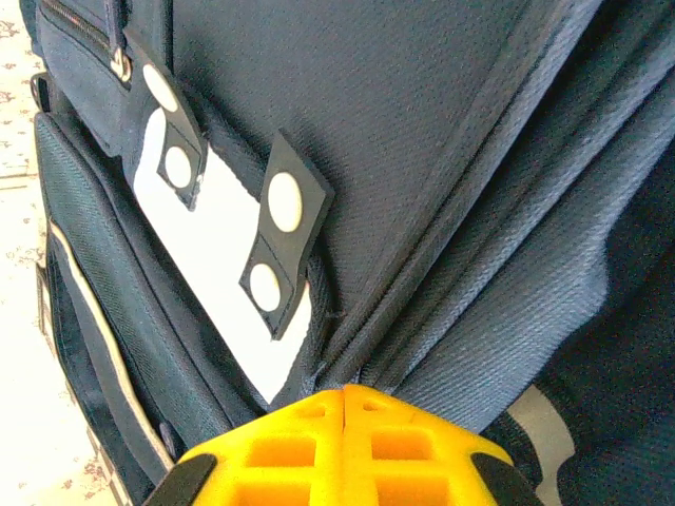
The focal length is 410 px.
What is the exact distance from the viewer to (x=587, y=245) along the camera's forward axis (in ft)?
0.236

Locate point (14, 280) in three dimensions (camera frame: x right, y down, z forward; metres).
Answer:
(-0.500, 0.042, 0.628)

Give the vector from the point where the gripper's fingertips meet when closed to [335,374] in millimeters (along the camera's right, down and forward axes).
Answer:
(-2, -4, 13)

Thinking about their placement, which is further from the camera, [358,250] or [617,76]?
[358,250]

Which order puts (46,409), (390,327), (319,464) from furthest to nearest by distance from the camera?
(46,409) > (390,327) > (319,464)

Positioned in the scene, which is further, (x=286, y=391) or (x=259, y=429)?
(x=286, y=391)

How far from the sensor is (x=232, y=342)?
0.143 m

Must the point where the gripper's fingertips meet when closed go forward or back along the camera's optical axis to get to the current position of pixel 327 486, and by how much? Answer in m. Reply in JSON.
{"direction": "back", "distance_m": 0.037}

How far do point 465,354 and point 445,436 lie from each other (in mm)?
24

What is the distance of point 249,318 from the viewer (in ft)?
0.431

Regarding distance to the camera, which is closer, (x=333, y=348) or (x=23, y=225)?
(x=333, y=348)

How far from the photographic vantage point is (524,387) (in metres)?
0.092

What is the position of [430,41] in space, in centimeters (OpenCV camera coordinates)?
(1.7, -4.0, 7.8)

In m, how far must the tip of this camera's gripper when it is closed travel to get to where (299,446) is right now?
0.023

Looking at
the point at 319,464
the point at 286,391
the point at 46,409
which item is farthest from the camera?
the point at 46,409

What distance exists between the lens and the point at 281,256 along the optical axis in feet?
0.361

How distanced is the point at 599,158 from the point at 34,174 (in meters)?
0.791

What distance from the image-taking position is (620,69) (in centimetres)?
6.2

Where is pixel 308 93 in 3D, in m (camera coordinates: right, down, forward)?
(-0.008, -0.040, 0.103)

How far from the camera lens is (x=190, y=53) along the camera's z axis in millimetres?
137

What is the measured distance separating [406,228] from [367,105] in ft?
0.095

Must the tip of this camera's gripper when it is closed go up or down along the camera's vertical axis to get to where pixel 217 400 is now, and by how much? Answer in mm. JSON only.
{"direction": "down", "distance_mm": 22}

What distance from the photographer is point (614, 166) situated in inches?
2.64

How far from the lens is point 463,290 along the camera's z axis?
0.085 m

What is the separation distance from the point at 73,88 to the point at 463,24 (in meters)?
0.201

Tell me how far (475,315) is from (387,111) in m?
0.047

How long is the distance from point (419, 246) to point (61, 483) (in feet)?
2.374
